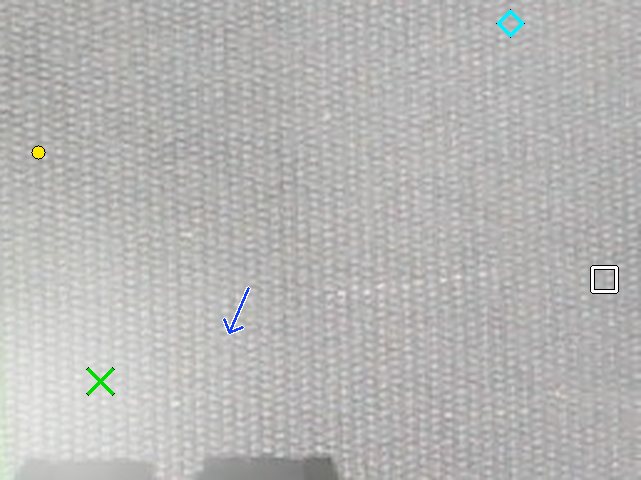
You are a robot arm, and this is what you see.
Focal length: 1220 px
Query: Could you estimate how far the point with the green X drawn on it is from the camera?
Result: About 22.2 centimetres
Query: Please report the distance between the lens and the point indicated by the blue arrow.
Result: About 22.7 centimetres
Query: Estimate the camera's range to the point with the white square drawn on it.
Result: About 23.8 centimetres
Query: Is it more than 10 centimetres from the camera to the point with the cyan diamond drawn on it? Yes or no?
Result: Yes
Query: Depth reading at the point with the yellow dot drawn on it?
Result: About 22.0 centimetres
